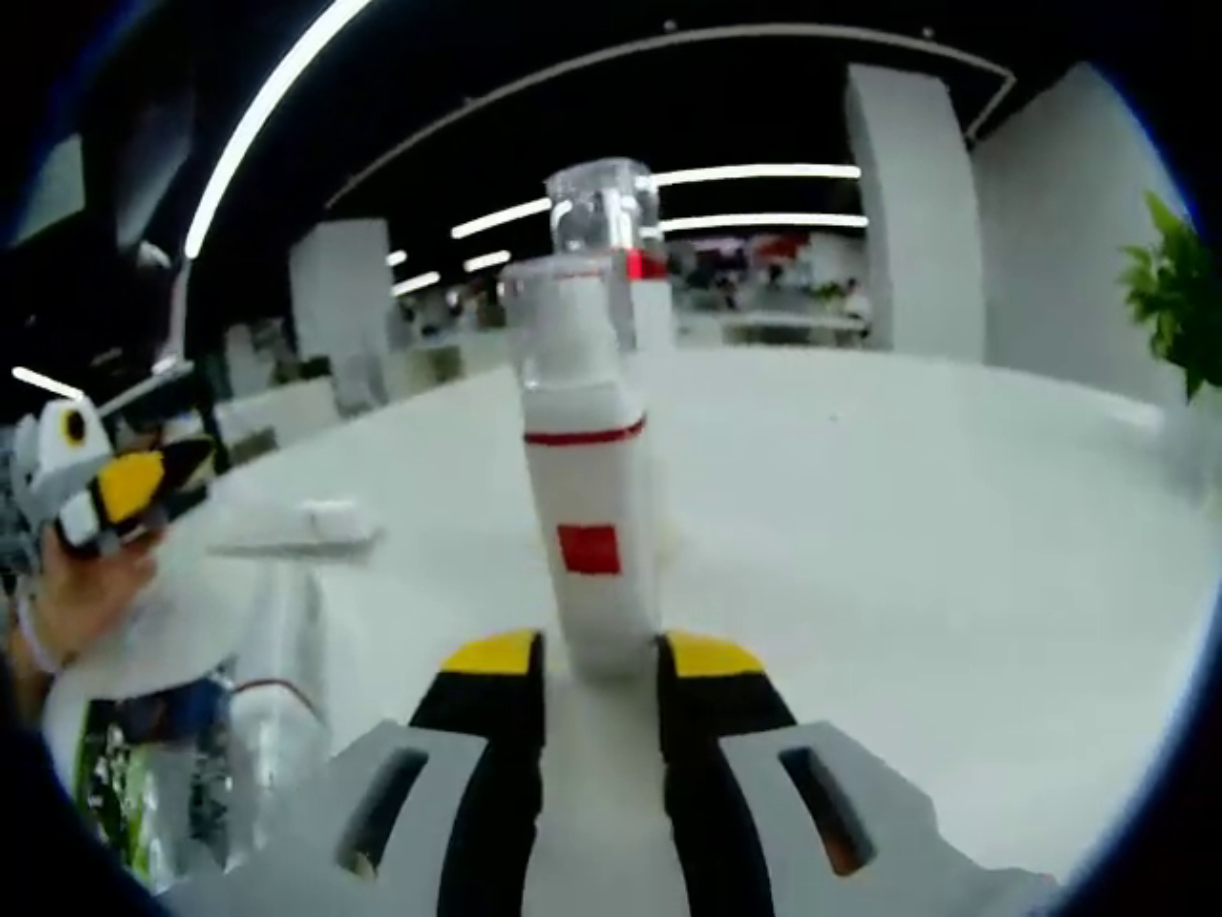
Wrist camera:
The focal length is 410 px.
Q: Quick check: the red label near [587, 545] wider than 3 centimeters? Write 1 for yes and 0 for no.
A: 0
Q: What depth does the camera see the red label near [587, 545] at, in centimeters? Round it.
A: 10 centimeters
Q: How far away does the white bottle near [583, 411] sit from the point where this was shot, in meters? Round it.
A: 0.08 meters
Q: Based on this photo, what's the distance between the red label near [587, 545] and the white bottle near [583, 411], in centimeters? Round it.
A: 3 centimeters
